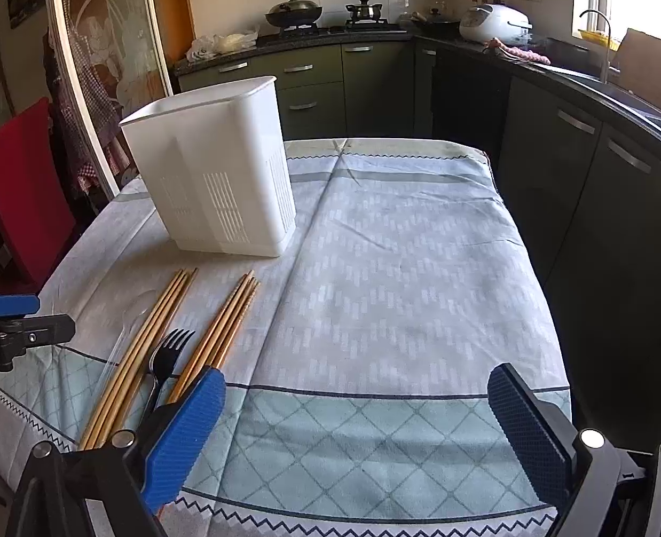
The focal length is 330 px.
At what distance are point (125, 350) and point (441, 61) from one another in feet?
5.002

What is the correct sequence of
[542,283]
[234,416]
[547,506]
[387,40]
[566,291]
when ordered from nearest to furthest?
[547,506] < [234,416] < [566,291] < [542,283] < [387,40]

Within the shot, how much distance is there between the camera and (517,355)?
208mm

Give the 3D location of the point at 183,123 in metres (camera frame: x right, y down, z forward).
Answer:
(-0.114, -0.112, 0.218)

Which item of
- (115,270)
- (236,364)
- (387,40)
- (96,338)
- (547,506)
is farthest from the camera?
(387,40)

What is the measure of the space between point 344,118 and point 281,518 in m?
1.863

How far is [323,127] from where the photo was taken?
1751mm

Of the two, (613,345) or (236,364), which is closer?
(236,364)

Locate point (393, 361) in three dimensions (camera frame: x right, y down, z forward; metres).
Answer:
(0.043, 0.065, 0.221)

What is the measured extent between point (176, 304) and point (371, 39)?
1.690 metres

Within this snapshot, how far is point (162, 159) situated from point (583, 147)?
0.838m

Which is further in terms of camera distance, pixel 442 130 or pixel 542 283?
pixel 442 130

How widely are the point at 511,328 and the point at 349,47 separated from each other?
1.692 meters

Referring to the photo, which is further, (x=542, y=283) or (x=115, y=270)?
(x=542, y=283)

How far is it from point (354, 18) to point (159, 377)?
202.5 cm

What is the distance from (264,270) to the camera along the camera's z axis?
301 millimetres

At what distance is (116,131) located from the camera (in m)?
0.982

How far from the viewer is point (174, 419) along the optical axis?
0.077 metres

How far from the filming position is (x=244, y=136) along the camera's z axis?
0.221m

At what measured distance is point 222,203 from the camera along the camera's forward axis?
27.2 cm

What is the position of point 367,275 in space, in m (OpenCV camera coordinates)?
(0.032, 0.006, 0.283)

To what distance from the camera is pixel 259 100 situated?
0.215m

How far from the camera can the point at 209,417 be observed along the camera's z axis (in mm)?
96
